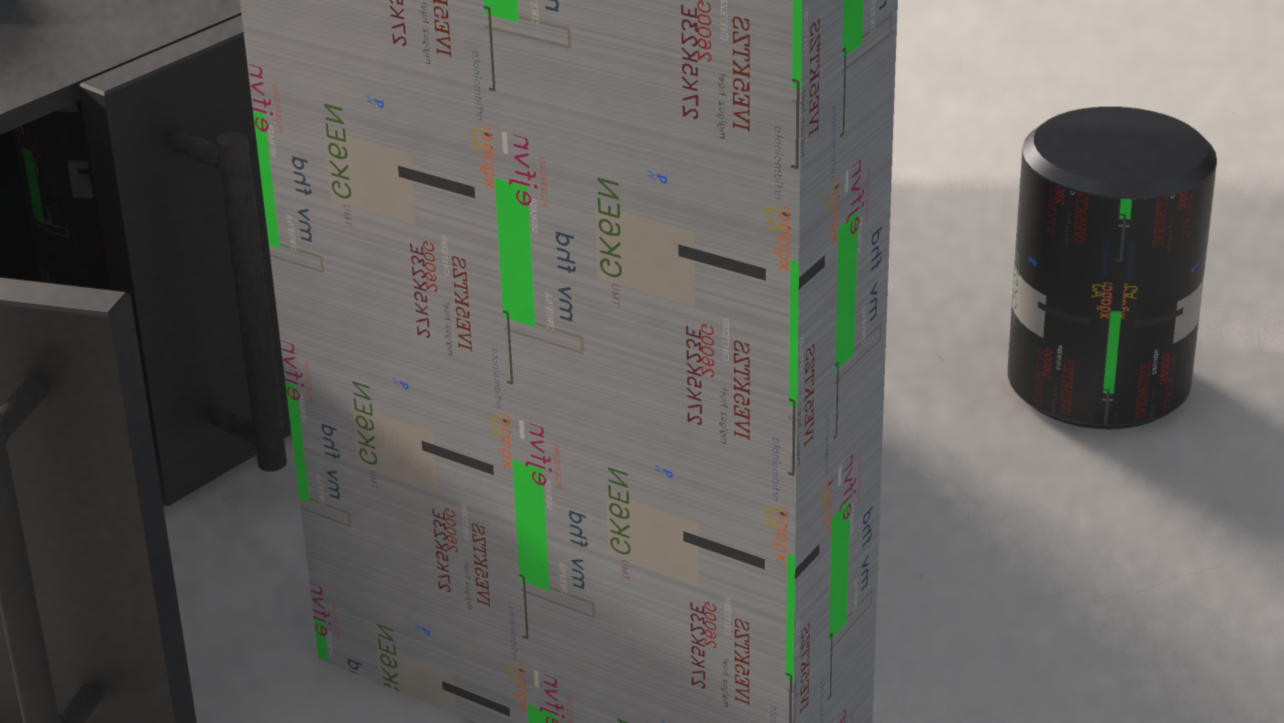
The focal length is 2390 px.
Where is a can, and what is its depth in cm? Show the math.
Position in the image: (1110, 265)
Endpoints: (1100, 428), (1122, 106)
Apparent size = sqrt((1122 - 1100)^2 + (428 - 106)^2) = 323 px
Real size: about 12.7 cm
Distance from the camera = focal length * real size / apparent size = 2390 * 12.7 / 323 = 94.0 cm
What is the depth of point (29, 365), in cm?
71.1
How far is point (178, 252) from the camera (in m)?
0.875
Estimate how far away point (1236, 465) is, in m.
0.926
